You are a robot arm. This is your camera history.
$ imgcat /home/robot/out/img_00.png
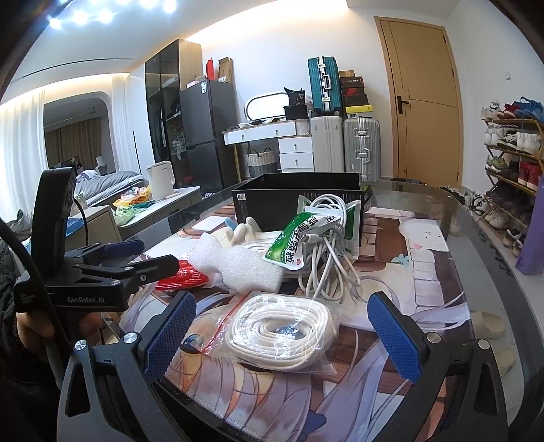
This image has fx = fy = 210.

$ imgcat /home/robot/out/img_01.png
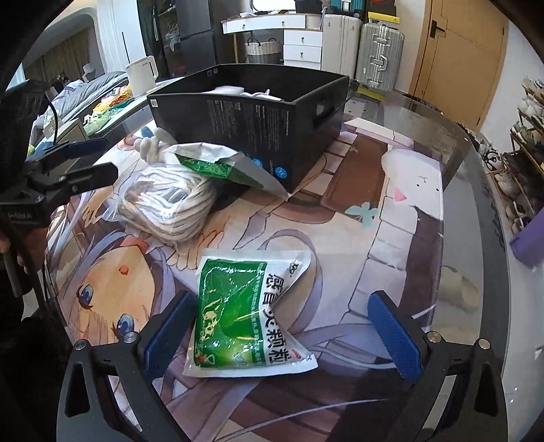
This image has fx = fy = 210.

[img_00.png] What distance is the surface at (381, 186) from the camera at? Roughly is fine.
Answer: Roughly 56 cm from the viewpoint.
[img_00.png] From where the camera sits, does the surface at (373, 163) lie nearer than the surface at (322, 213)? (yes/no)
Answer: no
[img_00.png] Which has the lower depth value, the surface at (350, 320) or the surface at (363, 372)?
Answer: Looks like the surface at (363, 372).
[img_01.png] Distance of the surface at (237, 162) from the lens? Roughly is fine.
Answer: I'd estimate 10 cm.
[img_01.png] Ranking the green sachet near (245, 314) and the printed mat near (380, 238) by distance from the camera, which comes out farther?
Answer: I think the printed mat.
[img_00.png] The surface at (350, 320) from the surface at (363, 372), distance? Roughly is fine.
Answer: My estimate is 5 cm.
